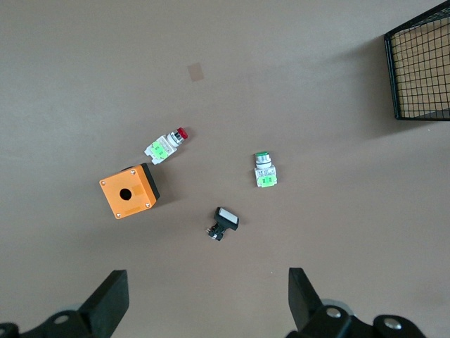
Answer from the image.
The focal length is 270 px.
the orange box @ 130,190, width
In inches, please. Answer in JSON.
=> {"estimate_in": 3.5}
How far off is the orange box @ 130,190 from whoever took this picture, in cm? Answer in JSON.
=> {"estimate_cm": 47.5}
